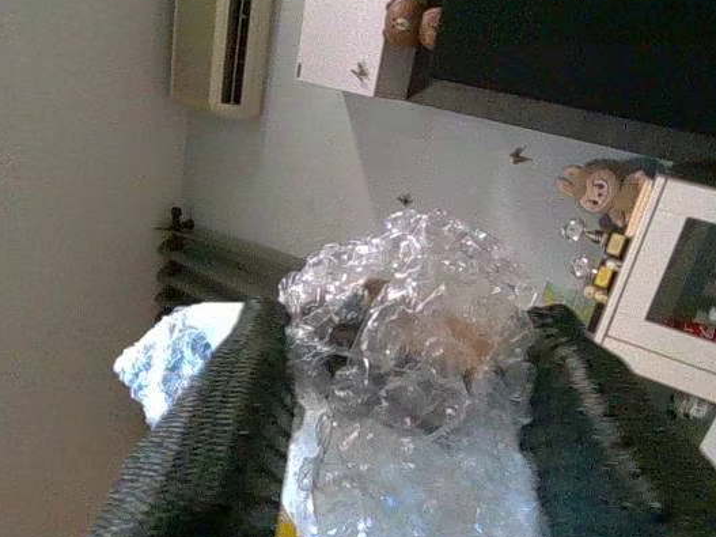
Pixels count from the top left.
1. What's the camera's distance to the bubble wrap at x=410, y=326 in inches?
3.4 in
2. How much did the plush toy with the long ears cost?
I can't tell its price from the photo.
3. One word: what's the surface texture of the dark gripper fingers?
ribbed
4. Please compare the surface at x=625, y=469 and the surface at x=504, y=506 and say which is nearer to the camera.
the surface at x=625, y=469
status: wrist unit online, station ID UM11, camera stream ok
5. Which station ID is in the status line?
The station ID is UM11.
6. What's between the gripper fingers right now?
crumpled clear plastic wrap
